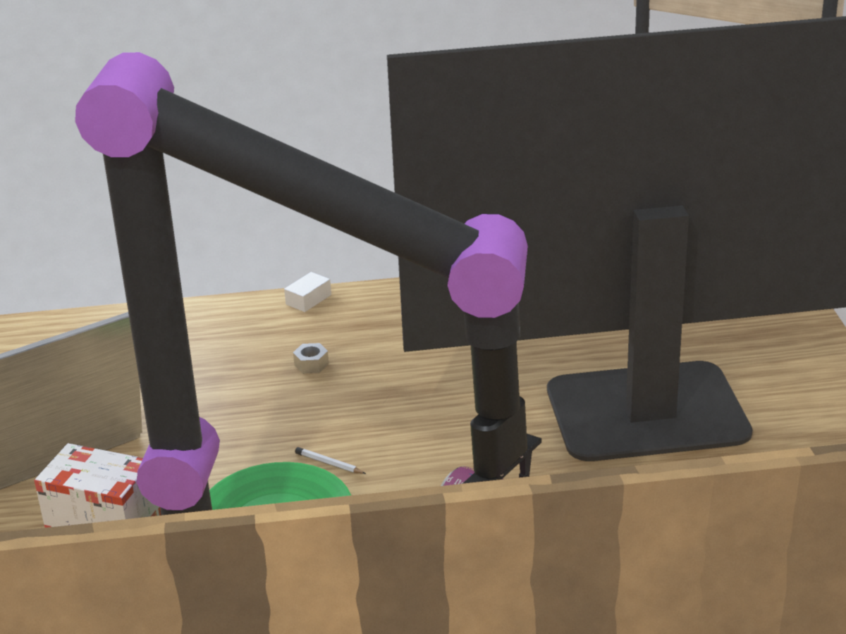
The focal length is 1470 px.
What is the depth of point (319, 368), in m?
1.863
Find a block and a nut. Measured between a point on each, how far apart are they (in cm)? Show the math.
Block: pixel (307, 291), depth ≈ 198.7 cm
Nut: pixel (311, 358), depth ≈ 185.9 cm
Offset across the image ≈ 8.7 cm
Depth offset = 198.7 − 185.9 = 12.8 cm
Distance = √(offset across the image² + depth offset²) = √(8.7² + 12.8²) = 15.5 cm
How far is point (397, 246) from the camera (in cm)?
123.9
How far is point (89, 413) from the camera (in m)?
1.684
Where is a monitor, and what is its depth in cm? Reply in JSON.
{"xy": [636, 203], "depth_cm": 160.9}
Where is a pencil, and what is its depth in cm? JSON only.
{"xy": [328, 461], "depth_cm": 169.8}
